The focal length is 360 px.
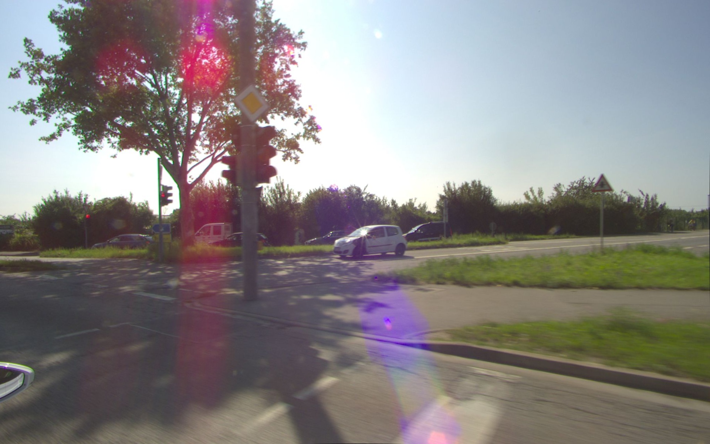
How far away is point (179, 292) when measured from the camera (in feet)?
28.2

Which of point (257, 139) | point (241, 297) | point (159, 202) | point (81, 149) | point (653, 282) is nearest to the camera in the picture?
point (257, 139)

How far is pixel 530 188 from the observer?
1839 inches

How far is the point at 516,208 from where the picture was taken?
42.8 meters

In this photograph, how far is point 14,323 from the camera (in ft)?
19.2

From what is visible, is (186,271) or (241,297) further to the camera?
(186,271)

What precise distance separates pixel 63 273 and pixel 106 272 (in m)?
1.28

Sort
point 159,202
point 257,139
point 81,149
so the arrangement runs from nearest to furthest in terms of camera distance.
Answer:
1. point 257,139
2. point 159,202
3. point 81,149

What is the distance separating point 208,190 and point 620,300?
33.5 meters

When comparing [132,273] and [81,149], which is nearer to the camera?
[132,273]

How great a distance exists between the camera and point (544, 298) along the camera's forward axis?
25.4 ft

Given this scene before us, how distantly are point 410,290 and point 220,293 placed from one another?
14.9 feet

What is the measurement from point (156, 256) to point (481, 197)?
36162mm

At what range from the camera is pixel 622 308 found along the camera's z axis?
6.73 meters

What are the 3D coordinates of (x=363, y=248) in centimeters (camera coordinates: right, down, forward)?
(38, 85, 1673)

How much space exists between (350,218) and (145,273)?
2582 centimetres

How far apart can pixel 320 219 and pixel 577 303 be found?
30.1m

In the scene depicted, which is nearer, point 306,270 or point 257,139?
point 257,139

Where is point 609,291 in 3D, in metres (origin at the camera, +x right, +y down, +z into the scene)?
(5.95, 1.40, 8.50)

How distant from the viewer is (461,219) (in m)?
41.7

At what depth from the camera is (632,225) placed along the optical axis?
43294 mm

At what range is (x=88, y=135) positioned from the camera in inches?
842

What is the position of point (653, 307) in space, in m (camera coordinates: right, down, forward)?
(5.54, 1.41, 6.75)
